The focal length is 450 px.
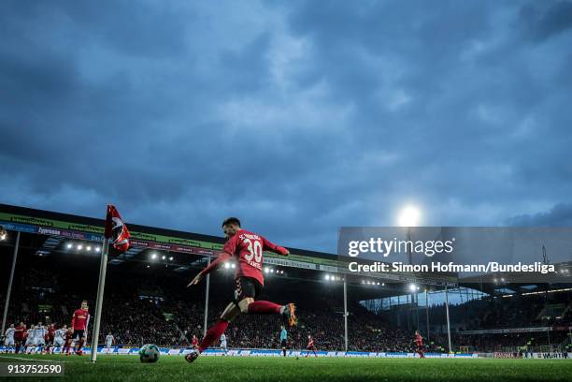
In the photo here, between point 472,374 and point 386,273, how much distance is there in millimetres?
40933

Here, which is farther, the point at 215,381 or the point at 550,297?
the point at 550,297

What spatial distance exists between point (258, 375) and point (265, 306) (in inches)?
61.4

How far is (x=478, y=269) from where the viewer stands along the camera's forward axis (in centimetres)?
4122

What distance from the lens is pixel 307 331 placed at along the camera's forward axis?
155ft

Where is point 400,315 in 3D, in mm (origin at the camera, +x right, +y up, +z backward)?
(18562, -20229, -72500)

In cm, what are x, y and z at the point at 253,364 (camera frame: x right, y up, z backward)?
(-69, -368, -950)

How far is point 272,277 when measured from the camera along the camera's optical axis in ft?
153

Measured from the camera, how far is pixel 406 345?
174ft

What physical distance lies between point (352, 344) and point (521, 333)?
2593cm

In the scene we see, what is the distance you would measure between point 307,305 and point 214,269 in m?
50.5

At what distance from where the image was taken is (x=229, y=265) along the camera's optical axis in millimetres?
40562

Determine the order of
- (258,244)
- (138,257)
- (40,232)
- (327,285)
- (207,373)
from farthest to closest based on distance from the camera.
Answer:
(327,285), (138,257), (40,232), (258,244), (207,373)

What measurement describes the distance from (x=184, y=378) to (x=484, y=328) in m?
64.3

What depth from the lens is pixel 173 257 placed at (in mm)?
40406

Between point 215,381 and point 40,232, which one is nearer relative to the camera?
point 215,381

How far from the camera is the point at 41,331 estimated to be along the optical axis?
23500 mm

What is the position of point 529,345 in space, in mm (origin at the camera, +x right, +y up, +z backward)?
(30234, -19092, -55531)

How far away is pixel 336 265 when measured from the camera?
43.8m

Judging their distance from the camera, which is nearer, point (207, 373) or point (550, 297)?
point (207, 373)

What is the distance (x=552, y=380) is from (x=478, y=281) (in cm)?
5477

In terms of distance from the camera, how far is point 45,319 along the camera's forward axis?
34.7 meters

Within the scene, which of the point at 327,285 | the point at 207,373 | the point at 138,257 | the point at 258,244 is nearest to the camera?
the point at 207,373
